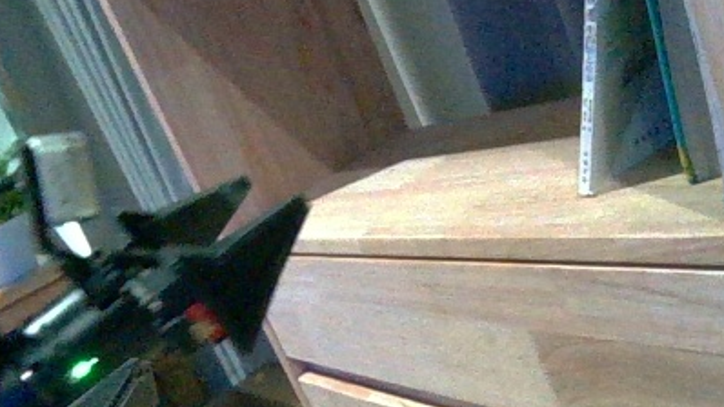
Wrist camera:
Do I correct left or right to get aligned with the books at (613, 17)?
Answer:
Right, as far as I can tell.
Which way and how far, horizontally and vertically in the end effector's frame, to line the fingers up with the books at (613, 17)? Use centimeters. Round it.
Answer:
It's 12 centimeters right and 3 centimeters down.
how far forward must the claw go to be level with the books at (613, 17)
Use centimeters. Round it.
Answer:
Approx. 34 centimeters.
